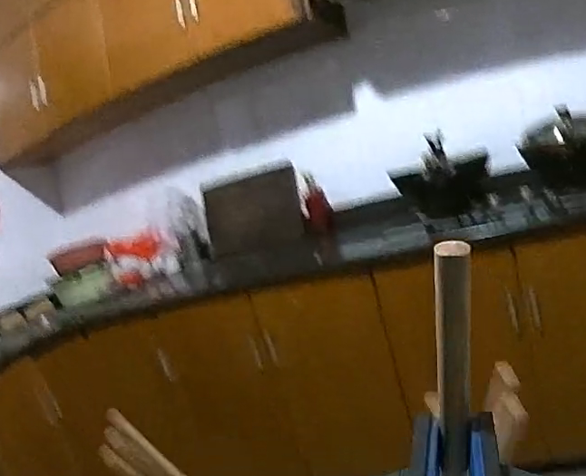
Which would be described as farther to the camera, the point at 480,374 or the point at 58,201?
the point at 58,201

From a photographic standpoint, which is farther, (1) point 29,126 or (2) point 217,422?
(1) point 29,126

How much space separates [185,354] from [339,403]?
54.4 cm

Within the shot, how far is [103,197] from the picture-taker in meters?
2.61

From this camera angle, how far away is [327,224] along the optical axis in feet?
6.83

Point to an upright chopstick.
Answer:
(451, 336)

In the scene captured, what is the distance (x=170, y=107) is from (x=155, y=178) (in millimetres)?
314

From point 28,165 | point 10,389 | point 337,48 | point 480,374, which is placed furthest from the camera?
point 28,165

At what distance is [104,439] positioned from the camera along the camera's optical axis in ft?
6.39

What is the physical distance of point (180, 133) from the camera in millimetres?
2371

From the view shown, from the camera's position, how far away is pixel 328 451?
1674 mm

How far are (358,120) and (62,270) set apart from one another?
143.4 cm

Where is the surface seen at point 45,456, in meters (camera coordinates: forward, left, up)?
(1.683, 0.890, -0.690)

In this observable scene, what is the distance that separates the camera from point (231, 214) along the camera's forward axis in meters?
2.25

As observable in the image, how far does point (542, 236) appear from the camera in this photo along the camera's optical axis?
129.5 cm

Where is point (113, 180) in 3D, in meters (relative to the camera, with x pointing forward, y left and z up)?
(2.569, 0.863, 0.276)

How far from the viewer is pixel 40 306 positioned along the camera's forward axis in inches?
94.90

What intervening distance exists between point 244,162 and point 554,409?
1.49 m
